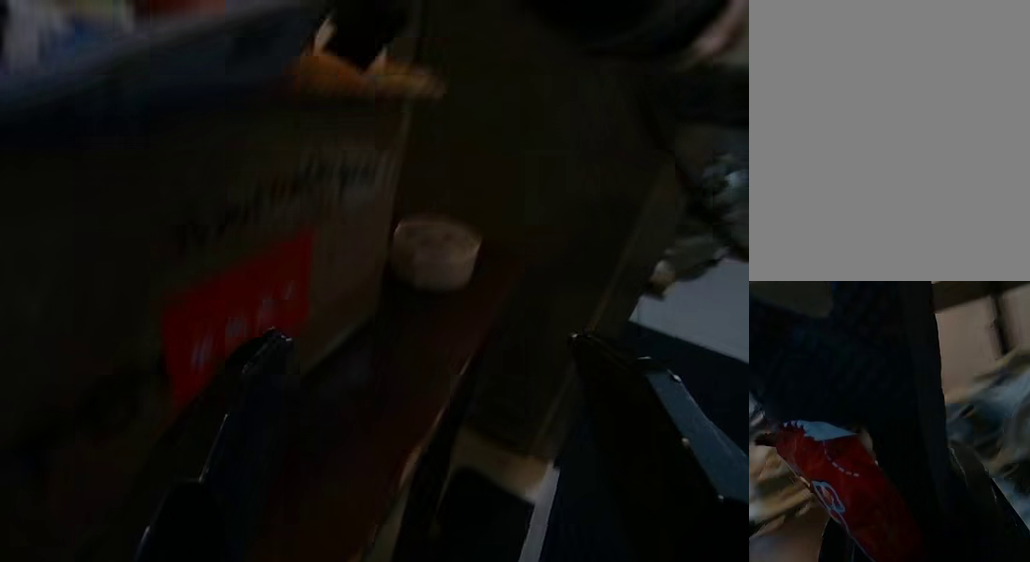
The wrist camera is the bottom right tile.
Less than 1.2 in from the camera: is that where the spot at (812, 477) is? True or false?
false
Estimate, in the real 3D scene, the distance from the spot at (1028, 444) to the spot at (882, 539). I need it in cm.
24.6
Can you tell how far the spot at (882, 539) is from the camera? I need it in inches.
2.6
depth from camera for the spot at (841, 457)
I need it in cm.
6.3
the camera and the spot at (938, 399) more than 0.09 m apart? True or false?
false
